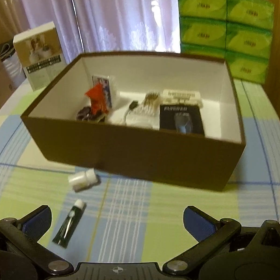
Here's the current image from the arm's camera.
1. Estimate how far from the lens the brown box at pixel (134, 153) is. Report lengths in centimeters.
28.9 cm
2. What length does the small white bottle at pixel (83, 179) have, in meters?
0.052 m
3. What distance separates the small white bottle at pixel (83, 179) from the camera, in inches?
13.3 in
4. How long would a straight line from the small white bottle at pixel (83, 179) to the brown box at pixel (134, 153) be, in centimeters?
10.4 cm
